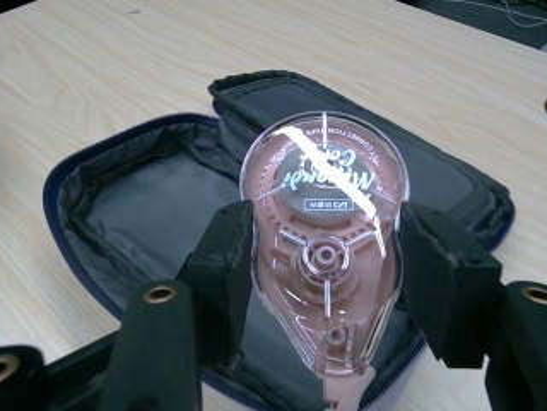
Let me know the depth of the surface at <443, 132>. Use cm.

~29.6 cm

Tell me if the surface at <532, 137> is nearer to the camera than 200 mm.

No

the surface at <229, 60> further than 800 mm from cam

No

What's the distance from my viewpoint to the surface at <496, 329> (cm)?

~6.6 cm

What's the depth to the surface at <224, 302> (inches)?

~2.7 in

